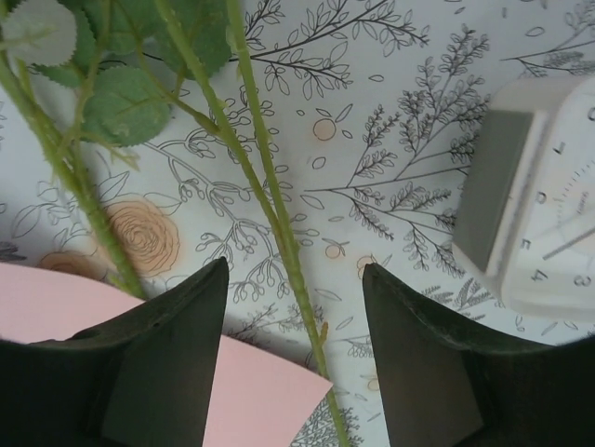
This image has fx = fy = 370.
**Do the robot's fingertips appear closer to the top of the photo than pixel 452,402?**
Yes.

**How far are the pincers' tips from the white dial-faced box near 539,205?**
About 0.094 m from the white dial-faced box near 539,205.

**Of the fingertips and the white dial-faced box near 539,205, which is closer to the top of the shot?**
The white dial-faced box near 539,205 is nearer the top of the shot than the fingertips.

